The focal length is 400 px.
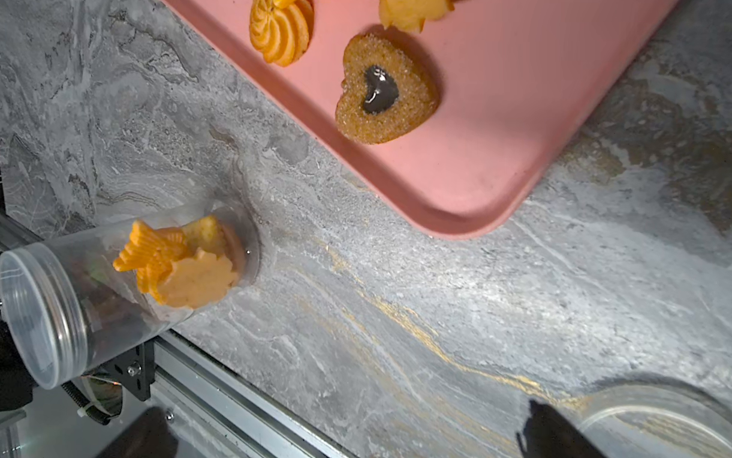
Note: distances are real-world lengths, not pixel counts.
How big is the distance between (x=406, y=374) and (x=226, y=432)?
189 millimetres

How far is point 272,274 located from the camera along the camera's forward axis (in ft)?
0.88

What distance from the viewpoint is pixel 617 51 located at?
0.14m

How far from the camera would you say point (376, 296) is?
0.743ft

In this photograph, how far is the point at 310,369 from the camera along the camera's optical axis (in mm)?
268

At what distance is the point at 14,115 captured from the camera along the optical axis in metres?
0.44

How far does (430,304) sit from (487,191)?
6.3cm

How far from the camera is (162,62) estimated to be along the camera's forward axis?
0.925 ft

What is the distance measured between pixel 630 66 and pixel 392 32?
0.10 meters

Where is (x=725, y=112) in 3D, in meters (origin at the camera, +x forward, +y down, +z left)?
(0.135, -0.036, -0.119)

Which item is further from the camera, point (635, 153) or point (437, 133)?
point (437, 133)

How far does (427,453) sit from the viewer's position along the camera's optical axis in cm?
23.1

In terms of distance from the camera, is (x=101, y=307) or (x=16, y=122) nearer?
(x=101, y=307)

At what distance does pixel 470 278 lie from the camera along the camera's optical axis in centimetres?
19.5

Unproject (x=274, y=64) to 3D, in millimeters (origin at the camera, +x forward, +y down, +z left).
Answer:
(223, -88, 52)

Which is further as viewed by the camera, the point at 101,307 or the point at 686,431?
the point at 101,307

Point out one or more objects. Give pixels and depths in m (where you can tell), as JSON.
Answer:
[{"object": "clear lid", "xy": [678, 448]}, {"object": "pink tray", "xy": [572, 36], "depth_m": 0.149}]

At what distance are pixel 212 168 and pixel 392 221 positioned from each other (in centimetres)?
14.4
